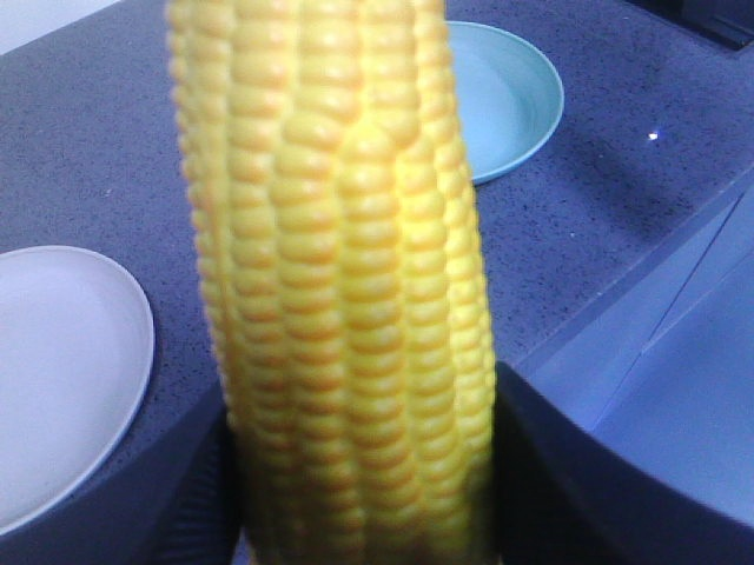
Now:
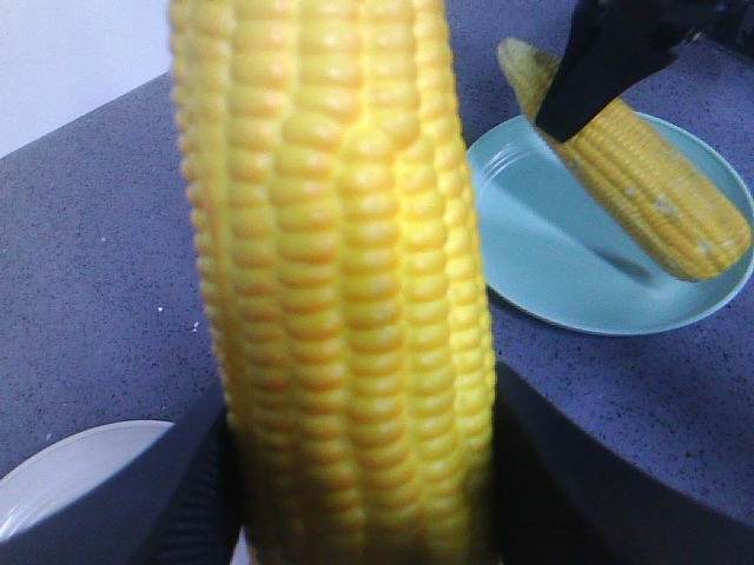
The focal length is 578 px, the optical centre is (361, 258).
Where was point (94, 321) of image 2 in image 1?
[25, 188]
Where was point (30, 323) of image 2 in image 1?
out of view
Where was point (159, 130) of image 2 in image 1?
[94, 48]
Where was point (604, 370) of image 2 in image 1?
hidden
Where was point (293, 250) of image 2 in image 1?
moved
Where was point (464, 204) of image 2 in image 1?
moved
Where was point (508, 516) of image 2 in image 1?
on the gripper
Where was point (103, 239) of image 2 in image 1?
[38, 129]
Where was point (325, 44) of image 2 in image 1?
moved
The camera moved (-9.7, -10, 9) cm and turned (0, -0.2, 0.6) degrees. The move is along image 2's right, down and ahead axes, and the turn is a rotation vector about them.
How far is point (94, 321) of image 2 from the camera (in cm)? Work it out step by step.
Same point in image 1: (25, 188)
Lens distortion: small
Corrected for the turn = (25, 188) rotated by (0, 0.2, -0.6) degrees = (27, 192)
Disparity in y = 192 - 321 = -129 px
Pixels from centre = 192 - 258 = -66 px
Depth = (focal length * move down - pixels from centre * move ahead) / disparity = (578 * (-10) - (-66) * 9) / (-129) = (-5780 - (-594)) / (-129) = -5186 / (-129) = 40.2 cm
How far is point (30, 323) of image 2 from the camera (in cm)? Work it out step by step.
Same point in image 1: out of view, so can't triangulate
Depth by eye ≈ 40.9 cm
